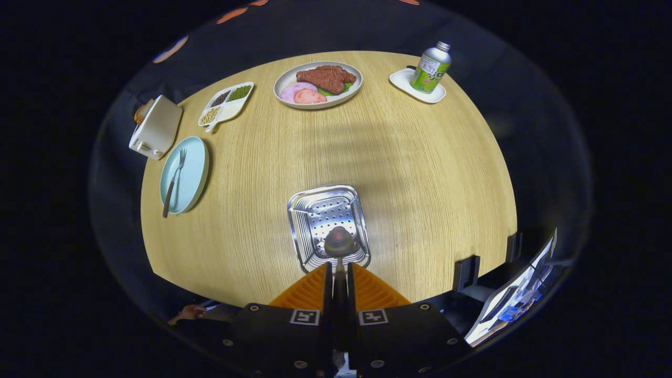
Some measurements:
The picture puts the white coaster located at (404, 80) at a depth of 32.4 centimetres.
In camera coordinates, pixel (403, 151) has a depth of 29.1 centimetres.
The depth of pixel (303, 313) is 6.2 centimetres.
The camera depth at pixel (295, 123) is 30.9 centimetres.
